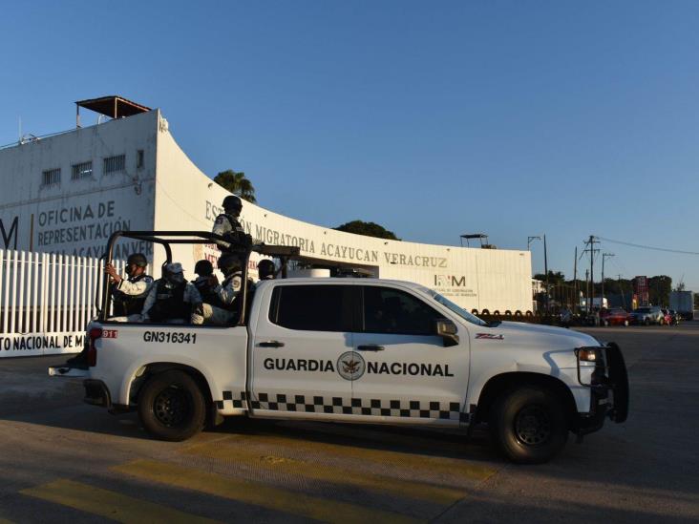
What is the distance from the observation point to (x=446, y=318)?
19.2ft

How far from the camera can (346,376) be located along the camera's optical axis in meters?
5.90

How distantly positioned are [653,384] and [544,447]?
24.0 ft

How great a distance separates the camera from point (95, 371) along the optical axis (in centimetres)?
648

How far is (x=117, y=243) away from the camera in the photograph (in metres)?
18.9

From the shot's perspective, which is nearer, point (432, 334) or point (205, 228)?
point (432, 334)

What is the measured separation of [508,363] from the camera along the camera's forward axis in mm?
5637

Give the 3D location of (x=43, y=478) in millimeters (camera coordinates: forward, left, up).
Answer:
(5141, 2666, -1888)

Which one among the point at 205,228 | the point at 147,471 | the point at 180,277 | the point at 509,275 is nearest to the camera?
the point at 147,471

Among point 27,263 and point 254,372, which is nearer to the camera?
point 254,372

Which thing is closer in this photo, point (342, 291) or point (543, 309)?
point (342, 291)

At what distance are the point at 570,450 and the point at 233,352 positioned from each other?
3.73 metres

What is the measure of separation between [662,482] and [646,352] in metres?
15.4

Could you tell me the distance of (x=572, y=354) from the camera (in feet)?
18.4

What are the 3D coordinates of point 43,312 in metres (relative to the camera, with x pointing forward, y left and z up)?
(14.63, 7.59, -1.25)

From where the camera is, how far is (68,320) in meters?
15.3

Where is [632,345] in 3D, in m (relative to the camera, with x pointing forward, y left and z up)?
(22.56, -10.82, -3.18)

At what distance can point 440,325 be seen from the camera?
18.3ft

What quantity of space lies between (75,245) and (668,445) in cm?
1894

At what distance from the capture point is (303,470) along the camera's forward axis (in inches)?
215

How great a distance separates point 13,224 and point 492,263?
31.2 metres

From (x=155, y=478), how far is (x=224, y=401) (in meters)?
1.21

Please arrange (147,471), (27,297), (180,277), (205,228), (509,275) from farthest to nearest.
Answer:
1. (509,275)
2. (205,228)
3. (27,297)
4. (180,277)
5. (147,471)
